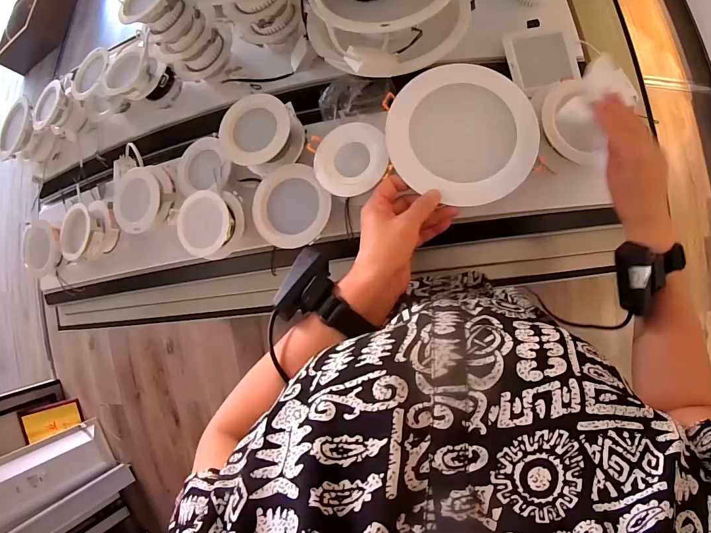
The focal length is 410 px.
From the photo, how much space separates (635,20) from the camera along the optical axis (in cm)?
118.0

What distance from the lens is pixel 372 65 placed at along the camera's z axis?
1.451ft

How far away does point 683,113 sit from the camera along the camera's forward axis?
1.133 metres

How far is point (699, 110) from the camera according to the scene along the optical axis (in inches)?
43.95

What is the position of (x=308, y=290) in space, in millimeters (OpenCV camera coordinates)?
(-43, 22, 368)

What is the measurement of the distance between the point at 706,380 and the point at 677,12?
6.029 feet

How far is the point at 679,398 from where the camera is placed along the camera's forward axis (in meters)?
0.288

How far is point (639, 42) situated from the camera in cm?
119.3

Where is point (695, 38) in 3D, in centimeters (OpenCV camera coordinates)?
(141.9, -105.7, 109.2)

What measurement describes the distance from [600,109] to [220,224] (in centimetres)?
45.3

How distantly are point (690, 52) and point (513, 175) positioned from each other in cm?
163.9

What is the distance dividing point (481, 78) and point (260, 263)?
0.392 meters

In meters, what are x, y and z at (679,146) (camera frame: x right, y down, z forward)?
(1.226, -0.491, 1.150)

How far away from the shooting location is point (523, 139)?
0.399 metres

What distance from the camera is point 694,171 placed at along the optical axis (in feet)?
3.720

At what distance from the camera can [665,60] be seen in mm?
1170
